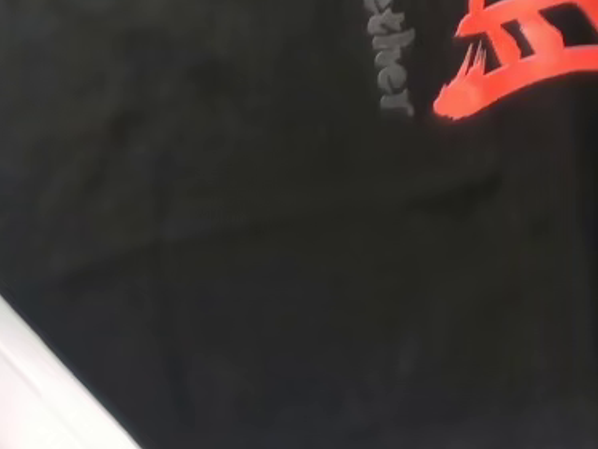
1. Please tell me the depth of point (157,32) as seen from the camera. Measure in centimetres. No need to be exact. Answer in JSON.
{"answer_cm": 33}
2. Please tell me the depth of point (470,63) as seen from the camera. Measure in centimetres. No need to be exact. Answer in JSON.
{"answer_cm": 29}
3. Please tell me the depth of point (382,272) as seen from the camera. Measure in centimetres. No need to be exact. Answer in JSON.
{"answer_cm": 30}
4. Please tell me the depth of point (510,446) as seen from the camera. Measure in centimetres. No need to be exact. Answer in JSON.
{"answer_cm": 28}
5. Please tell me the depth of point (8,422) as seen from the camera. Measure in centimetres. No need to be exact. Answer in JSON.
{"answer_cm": 47}
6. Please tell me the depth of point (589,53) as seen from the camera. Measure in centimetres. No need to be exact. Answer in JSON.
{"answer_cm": 27}
